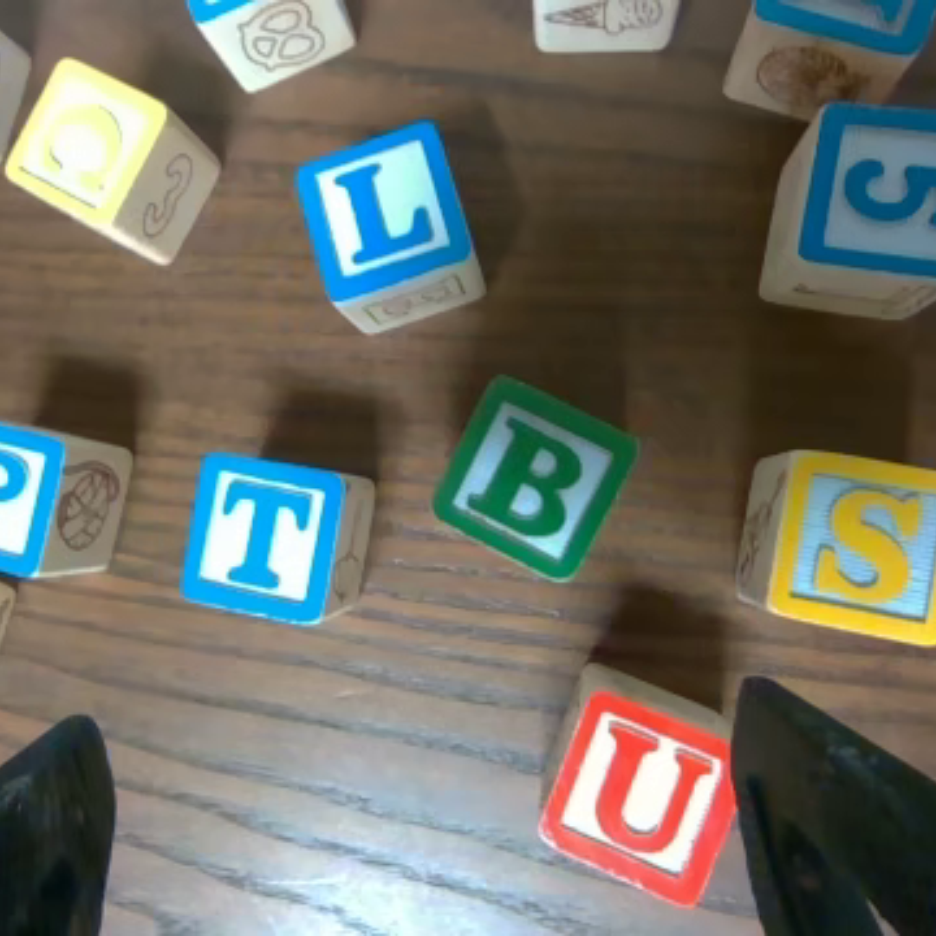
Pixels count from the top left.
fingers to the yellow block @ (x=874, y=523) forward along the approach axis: 6 cm
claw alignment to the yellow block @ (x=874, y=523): right: 8 cm, up: 0 cm
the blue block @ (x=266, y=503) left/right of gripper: left
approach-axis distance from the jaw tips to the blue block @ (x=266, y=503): 8 cm
